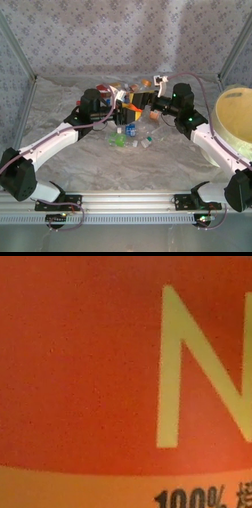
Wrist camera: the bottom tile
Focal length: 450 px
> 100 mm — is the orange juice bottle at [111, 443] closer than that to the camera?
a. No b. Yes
b. Yes
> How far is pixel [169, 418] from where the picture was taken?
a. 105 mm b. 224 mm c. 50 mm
c. 50 mm
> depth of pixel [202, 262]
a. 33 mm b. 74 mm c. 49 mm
c. 49 mm
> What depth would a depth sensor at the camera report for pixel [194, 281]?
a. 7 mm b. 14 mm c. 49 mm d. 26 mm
c. 49 mm
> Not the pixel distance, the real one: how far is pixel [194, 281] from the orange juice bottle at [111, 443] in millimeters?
20 mm
